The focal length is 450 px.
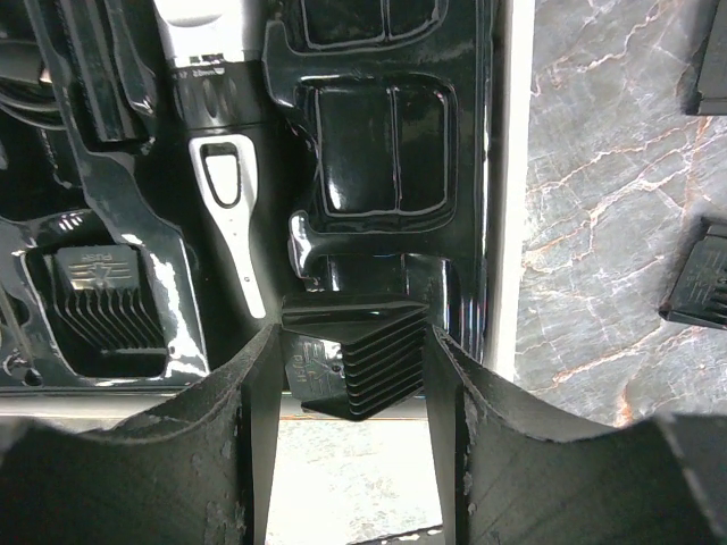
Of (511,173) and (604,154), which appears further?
(604,154)

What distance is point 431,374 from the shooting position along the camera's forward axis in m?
0.125

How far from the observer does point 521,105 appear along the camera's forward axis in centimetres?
13.1

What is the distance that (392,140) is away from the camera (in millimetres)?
155

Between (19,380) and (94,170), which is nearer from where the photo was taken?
(94,170)

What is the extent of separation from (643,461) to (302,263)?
5.52 inches

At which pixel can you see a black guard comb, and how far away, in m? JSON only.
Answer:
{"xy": [364, 366], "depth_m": 0.140}

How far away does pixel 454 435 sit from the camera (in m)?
0.094

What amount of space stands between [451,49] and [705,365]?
0.207 meters

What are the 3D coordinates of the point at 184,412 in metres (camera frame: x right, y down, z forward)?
(-0.032, 0.025, 0.079)

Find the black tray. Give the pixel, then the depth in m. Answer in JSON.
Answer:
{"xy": [454, 170], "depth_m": 0.151}

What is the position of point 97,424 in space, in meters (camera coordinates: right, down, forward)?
(-0.119, 0.068, 0.198)

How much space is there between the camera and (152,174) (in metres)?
0.166

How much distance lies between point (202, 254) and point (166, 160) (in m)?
0.038

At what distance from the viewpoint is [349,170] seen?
0.527ft

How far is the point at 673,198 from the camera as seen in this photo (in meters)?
0.194

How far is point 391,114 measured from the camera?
0.151m

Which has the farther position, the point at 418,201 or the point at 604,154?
the point at 604,154
